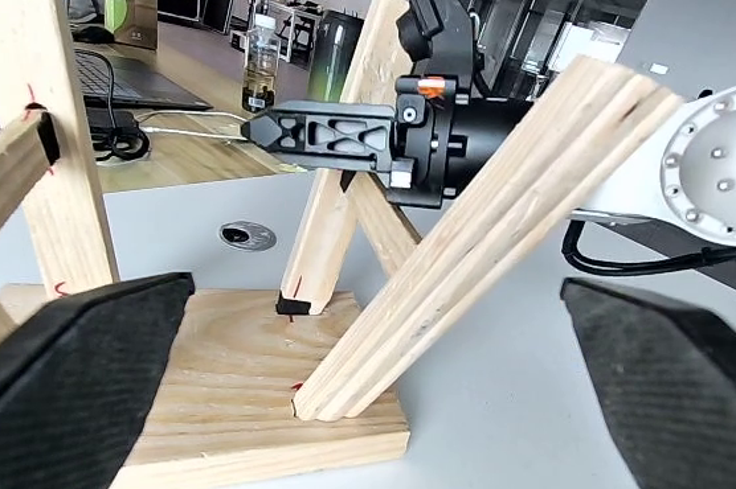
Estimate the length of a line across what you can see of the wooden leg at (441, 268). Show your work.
Actual span ≈ 22.5 cm
Opposite edges: (297, 413), (635, 75)
Apparent span = sqrt((635 - 297)^2 + (413 - 75)^2) = 478 px
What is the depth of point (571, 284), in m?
0.092
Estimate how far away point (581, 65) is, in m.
0.131
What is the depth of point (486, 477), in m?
0.271
